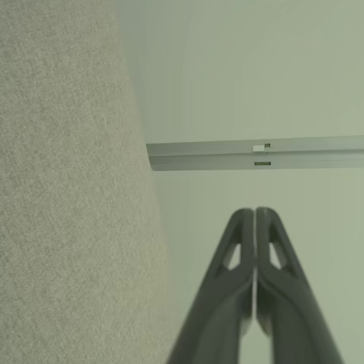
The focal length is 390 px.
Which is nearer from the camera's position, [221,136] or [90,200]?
[90,200]

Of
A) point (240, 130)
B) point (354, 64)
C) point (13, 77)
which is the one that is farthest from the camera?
point (240, 130)

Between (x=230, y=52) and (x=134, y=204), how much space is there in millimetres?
381

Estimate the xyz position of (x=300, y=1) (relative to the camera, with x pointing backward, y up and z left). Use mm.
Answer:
(-568, 271, -178)

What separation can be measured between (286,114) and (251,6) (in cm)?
18.6

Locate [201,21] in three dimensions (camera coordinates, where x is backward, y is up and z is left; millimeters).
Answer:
(-628, 255, -34)

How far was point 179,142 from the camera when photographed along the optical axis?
30.23 inches

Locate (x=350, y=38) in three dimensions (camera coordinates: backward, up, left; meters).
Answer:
(-0.577, 0.224, -0.261)

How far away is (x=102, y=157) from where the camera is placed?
309 millimetres

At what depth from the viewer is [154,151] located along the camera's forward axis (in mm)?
788

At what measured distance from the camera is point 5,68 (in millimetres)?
211

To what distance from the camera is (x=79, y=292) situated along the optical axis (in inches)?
10.50

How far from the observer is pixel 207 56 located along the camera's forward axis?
25.86 inches

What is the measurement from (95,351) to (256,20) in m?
0.523

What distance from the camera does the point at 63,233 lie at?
252 millimetres

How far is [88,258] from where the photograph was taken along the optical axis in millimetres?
281

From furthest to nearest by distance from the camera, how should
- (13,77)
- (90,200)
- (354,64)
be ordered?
(354,64)
(90,200)
(13,77)

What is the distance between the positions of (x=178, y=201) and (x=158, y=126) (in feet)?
0.568

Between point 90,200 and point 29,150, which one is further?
point 90,200

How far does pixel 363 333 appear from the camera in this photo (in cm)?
88.5

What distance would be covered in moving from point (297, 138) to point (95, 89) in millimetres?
472

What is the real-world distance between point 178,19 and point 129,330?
0.492 meters

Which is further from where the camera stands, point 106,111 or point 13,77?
point 106,111
